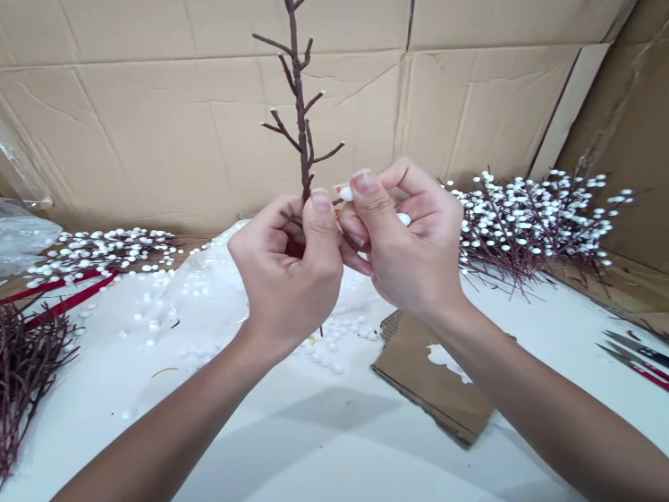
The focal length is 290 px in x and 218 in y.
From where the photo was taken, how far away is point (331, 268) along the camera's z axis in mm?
141

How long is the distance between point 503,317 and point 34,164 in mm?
882

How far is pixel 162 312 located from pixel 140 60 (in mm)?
534

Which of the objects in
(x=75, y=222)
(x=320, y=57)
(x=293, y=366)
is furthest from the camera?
(x=75, y=222)

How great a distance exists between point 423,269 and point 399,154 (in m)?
0.529

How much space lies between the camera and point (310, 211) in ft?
0.481

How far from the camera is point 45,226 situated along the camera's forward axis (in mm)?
471

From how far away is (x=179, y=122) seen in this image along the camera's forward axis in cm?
48.3

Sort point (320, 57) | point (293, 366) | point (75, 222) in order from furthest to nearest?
point (75, 222) → point (320, 57) → point (293, 366)

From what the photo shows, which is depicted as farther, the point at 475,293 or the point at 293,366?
the point at 475,293

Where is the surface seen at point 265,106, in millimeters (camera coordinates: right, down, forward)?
(-128, -356, 489)

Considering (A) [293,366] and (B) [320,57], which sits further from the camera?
(B) [320,57]

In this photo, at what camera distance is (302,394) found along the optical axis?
1.040 ft

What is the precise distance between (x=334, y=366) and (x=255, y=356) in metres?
0.220

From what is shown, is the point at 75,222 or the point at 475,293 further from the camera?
the point at 75,222

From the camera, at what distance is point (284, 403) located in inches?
12.10

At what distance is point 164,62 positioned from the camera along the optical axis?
405 millimetres

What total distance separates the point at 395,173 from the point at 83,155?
650 millimetres

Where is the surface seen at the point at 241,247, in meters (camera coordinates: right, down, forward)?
(-0.045, -0.002, 0.136)

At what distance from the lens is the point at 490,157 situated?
638 millimetres

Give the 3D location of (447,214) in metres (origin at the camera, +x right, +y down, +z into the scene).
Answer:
(0.057, -0.026, 0.152)

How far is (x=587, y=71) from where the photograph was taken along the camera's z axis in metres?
0.532

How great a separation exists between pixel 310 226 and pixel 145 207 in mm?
607
